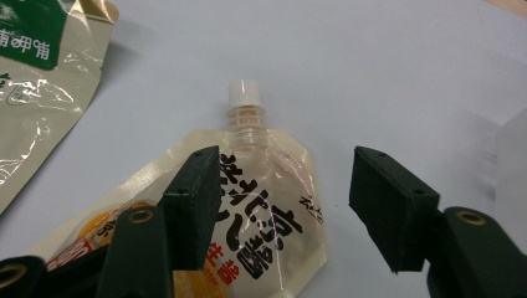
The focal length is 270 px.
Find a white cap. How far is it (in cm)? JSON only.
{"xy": [244, 96], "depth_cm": 17.1}
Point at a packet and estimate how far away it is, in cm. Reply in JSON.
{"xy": [55, 31], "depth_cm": 15.5}
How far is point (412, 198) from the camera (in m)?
0.068
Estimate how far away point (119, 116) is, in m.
0.154
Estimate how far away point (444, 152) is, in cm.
17.3
